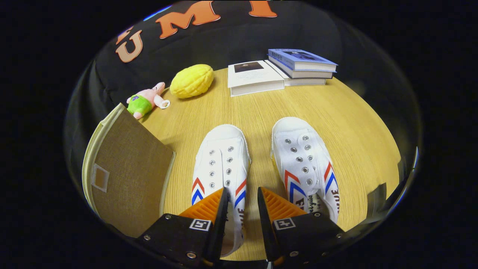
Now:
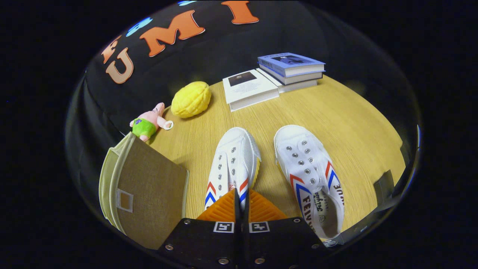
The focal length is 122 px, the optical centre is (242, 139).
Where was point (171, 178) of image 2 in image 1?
[155, 158]
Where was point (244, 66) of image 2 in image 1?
[253, 56]
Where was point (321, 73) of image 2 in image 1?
[332, 73]
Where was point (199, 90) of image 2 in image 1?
[202, 72]
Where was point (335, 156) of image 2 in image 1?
[335, 159]
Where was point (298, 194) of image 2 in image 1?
[291, 194]
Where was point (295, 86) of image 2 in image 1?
[302, 82]
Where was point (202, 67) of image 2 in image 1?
[209, 52]
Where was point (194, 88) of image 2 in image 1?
[197, 70]
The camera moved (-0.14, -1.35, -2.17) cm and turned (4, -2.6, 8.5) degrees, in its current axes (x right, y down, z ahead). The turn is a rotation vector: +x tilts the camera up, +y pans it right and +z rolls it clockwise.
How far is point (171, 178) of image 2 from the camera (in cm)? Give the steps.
Match in image 1: (155, 158)
Lens distortion: too large to triangulate
Depth ≈ 19.8 cm
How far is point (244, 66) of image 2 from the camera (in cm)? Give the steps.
Match in image 1: (253, 56)
Lens distortion: too large to triangulate
Depth ≈ 57.2 cm
